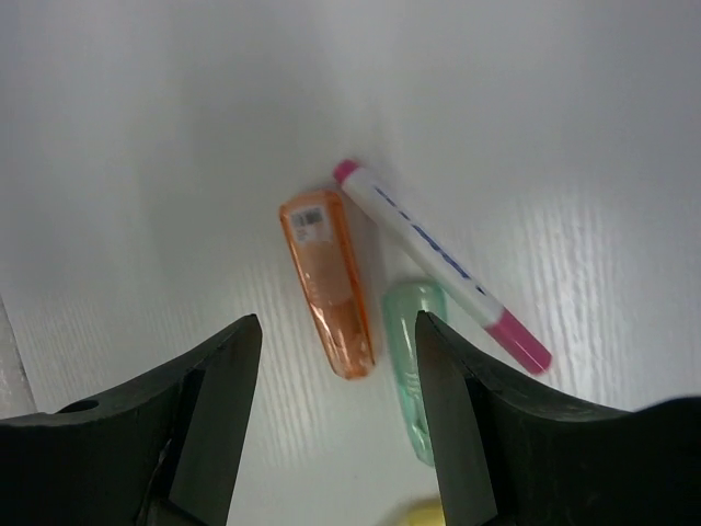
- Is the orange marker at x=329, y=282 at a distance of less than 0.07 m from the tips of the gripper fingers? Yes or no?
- Yes
